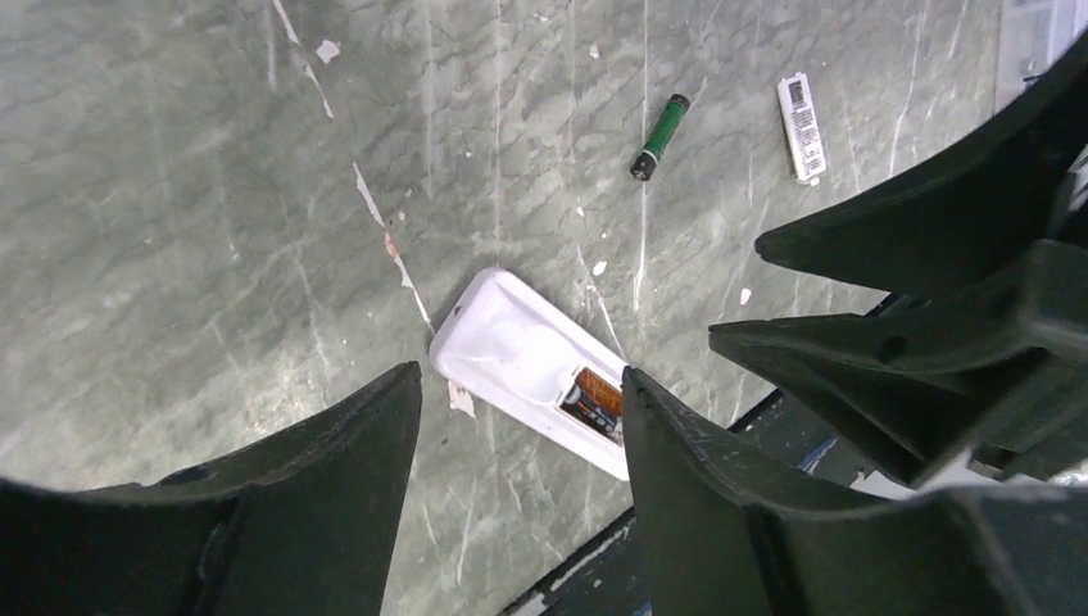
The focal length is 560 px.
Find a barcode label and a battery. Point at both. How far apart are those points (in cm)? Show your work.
Barcode label: at (794, 96), depth ≈ 30.4 cm
Battery: at (647, 161), depth ≈ 25.3 cm
Gap across the image ≈ 10.4 cm
Depth gap = 30.4 - 25.3 = 5.1 cm
Distance = sqrt(gap across the image^2 + depth gap^2) = sqrt(10.4^2 + 5.1^2) = 11.6 cm
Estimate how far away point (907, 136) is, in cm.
37.2
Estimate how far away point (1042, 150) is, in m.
0.140
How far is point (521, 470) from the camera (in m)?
0.262
